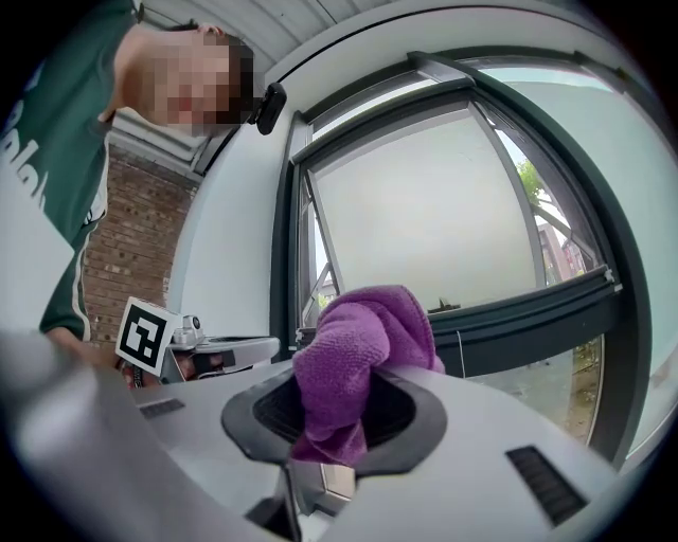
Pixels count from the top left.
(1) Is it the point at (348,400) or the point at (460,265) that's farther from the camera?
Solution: point at (460,265)
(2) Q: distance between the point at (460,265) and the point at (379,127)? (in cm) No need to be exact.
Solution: 59
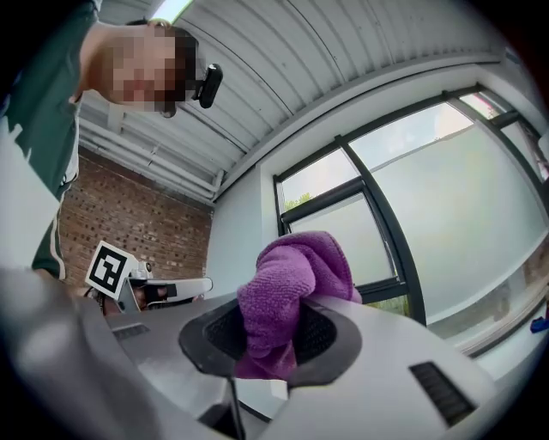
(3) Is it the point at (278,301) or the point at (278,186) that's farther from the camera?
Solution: point at (278,186)
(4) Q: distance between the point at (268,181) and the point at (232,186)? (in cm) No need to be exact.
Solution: 66
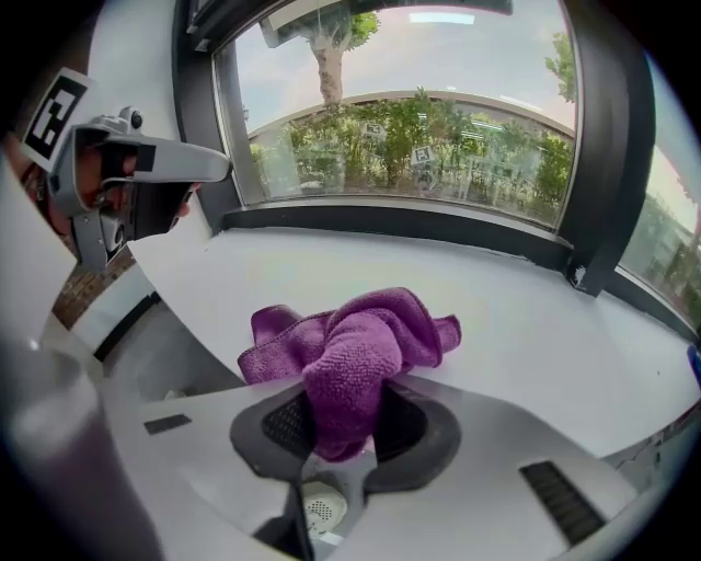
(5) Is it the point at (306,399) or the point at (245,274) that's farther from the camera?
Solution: point at (245,274)
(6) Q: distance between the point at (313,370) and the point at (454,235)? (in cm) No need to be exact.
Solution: 28
